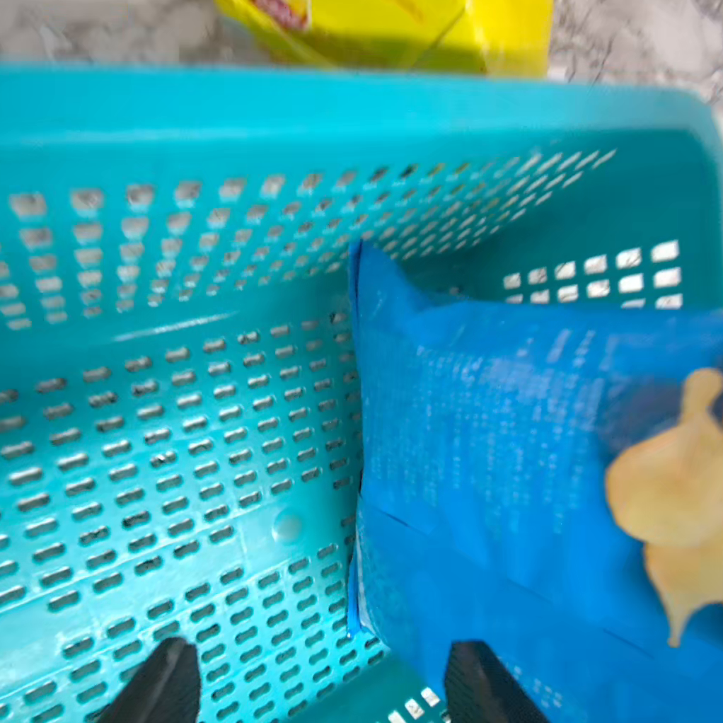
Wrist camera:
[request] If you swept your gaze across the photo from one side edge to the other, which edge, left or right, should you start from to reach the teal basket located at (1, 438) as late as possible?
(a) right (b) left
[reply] a
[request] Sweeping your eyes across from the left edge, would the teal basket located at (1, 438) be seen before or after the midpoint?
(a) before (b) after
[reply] a
